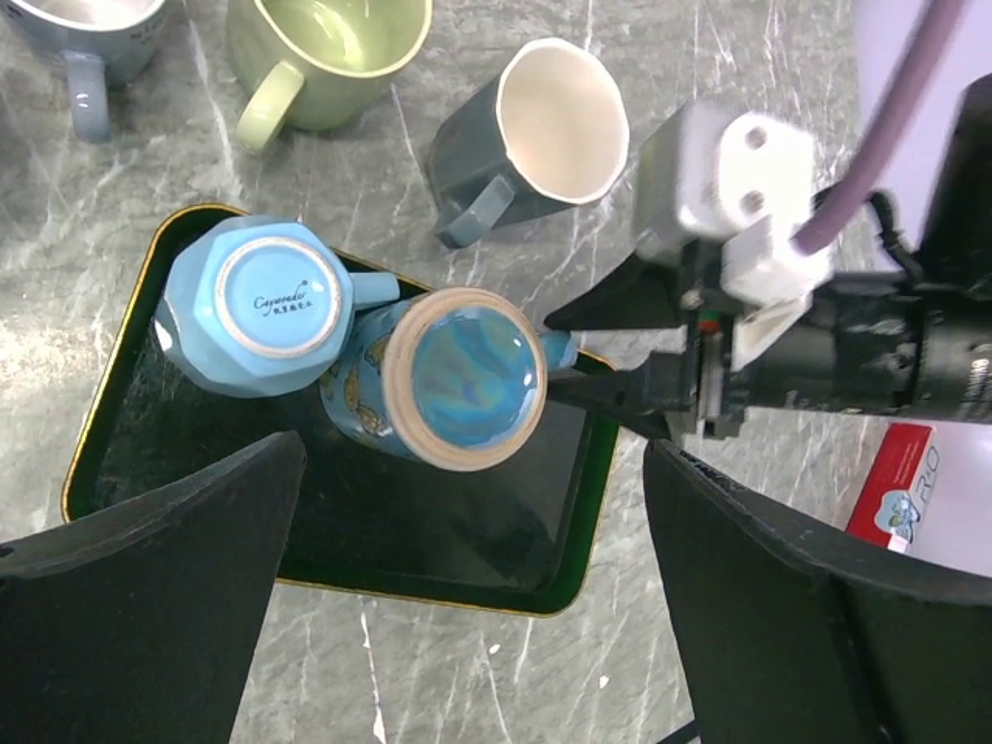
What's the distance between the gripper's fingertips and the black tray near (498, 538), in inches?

11.0 inches from the fingertips.

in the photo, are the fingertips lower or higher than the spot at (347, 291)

In the photo, the fingertips appear lower than the spot at (347, 291).

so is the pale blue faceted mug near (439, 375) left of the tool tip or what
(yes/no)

yes

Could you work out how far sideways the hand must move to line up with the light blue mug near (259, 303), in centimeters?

Something like 8.5 centimeters to the left.

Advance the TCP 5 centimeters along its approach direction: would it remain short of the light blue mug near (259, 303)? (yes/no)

yes

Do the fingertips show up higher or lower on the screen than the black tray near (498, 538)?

The fingertips are higher in the shot.

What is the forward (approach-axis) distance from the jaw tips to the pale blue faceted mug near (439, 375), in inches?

The pale blue faceted mug near (439, 375): 3.5 inches.

